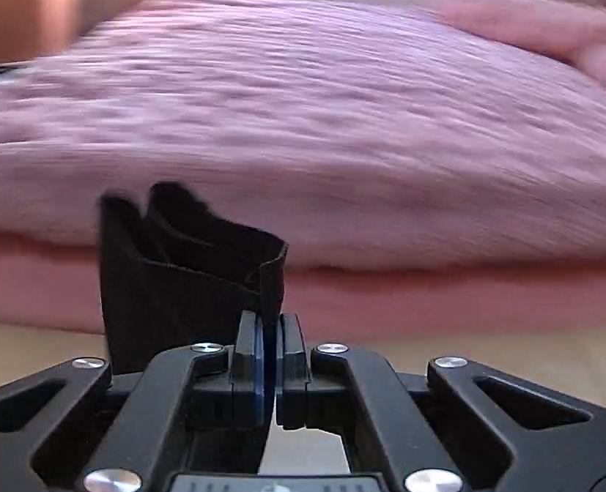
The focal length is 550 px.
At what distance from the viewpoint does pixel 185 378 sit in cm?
9.2

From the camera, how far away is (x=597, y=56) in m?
1.12

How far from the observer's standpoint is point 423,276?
0.53m

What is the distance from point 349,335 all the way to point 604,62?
40.58 inches

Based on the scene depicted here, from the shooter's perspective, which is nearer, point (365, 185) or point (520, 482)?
point (520, 482)

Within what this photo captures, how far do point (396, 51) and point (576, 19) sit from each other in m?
0.54

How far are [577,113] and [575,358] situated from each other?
0.58 metres

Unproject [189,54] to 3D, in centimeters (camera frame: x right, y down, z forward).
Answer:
(-24.3, -41.0, 110.1)

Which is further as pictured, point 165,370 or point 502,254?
point 502,254

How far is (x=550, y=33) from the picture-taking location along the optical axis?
1.32 metres

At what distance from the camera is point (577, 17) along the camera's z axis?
48.76 inches

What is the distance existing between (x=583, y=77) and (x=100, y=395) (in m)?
1.36

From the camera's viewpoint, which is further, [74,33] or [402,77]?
[74,33]

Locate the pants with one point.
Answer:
(185, 270)

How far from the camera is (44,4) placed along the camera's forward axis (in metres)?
1.55

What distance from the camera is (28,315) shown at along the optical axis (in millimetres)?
456

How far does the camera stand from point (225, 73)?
3.067ft

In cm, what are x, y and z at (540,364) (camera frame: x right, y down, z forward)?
(20.5, 10.5, 43.2)
